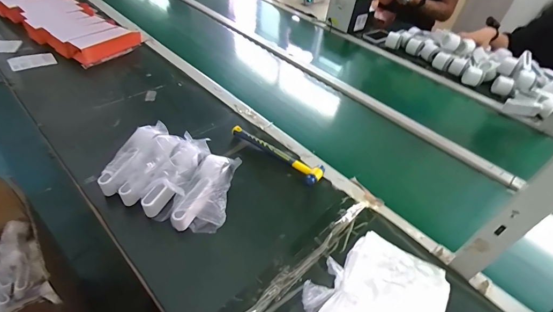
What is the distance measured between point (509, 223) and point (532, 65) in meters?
0.934

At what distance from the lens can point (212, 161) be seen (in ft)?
2.011

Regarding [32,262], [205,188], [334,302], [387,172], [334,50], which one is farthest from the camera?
[334,50]

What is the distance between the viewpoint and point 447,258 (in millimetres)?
565

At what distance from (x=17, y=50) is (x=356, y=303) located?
3.813ft

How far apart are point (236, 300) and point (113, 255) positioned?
1.086m

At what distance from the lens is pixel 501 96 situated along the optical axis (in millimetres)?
1023

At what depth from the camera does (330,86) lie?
1011 mm

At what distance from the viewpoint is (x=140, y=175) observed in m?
0.558

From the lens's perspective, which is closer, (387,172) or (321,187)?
(321,187)

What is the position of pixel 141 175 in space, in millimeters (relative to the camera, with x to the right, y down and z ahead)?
(-248, 35, 558)

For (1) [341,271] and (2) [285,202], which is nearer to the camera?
(1) [341,271]

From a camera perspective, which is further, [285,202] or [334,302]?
[285,202]

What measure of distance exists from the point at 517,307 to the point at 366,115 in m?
0.664

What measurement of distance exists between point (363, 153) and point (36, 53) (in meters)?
1.107

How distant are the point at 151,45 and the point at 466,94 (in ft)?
3.657

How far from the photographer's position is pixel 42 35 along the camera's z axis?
0.924 metres

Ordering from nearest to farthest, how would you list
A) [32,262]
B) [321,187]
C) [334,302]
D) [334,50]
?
[334,302] < [321,187] < [32,262] < [334,50]

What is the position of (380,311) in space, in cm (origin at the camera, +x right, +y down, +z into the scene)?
(14.5, 21.8, 42.6)

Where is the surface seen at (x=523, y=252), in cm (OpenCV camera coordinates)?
(51.1, 20.0, 62.6)

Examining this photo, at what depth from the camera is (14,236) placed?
830 millimetres

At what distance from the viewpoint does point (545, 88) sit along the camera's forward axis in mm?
1011

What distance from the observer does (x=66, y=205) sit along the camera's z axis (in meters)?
1.443
